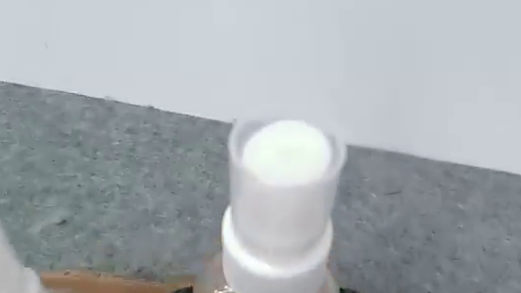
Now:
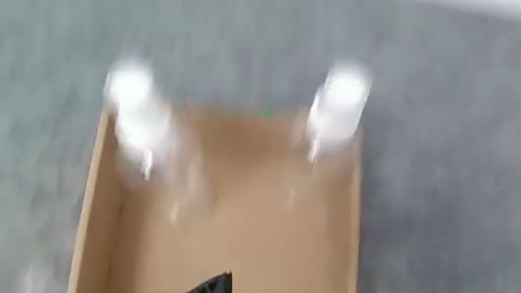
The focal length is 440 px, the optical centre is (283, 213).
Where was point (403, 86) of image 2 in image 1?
[375, 221]
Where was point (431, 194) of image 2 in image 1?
out of view
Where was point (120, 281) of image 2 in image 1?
out of view
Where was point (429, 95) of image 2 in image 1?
[404, 231]
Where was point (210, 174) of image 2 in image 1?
out of view
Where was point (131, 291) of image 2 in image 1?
out of view
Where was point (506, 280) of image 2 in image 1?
out of view
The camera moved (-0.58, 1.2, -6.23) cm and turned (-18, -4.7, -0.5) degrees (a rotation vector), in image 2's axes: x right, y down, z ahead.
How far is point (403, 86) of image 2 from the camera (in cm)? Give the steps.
Same point in image 1: (375, 221)
Lens distortion: small
Corrected for the turn = (375, 221) rotated by (18, 4.7, 0.5) degrees = (419, 78)
Disparity in x = 419 - 403 = 16 px
Pixels from centre = 419 - 283 = 136 px
Depth = (focal length × move right - pixels from centre × move ahead) / disparity = (440 × (-0.58) - 136 × (-6.23)) / 16 = (-255.2 - (-847.28)) / 16 = 592.08 / 16 = 37.0 cm
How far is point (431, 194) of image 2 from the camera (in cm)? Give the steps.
Same point in image 1: out of view, so can't triangulate
Estimated depth ≈ 33.0 cm
